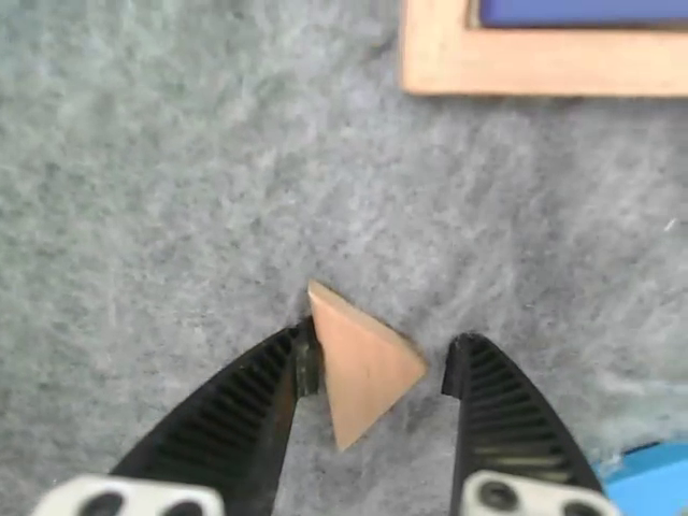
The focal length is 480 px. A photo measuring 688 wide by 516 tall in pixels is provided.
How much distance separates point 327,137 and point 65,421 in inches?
4.04

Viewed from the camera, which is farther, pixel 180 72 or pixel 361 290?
pixel 361 290

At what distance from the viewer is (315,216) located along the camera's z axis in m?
0.10

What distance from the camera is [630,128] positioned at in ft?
0.31

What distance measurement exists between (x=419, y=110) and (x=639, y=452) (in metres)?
0.12

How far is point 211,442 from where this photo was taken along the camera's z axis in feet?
0.28

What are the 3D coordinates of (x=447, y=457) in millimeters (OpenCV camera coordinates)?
(26, 56, 137)

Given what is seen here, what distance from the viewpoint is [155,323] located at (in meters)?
0.12

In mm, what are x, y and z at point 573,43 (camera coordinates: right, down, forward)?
(37, -36, 82)

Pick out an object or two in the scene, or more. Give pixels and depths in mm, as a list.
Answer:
- tan triangle (360, 370): 113 mm

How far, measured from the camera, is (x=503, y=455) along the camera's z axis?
3.29 inches

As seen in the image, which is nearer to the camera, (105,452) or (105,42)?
(105,42)

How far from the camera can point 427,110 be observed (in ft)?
0.31

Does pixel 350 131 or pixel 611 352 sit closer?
pixel 350 131

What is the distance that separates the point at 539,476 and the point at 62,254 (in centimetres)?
10.4

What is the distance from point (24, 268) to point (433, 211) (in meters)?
0.09

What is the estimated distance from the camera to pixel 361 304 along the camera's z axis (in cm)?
11.3

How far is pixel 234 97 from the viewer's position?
0.301 ft
